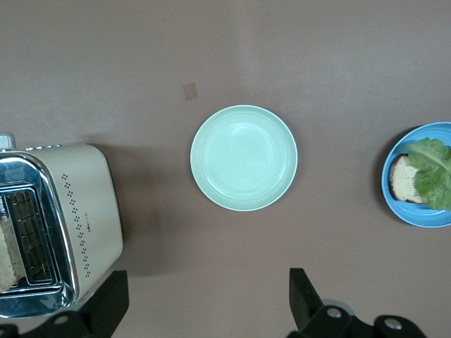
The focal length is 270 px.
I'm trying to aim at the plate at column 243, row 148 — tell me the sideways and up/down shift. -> right by 3.9cm, up by 7.6cm
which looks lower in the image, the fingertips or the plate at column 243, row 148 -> the fingertips
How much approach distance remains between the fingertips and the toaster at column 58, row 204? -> 21.6cm
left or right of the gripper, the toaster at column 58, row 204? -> left
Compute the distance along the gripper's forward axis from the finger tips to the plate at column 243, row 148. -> 36.5cm
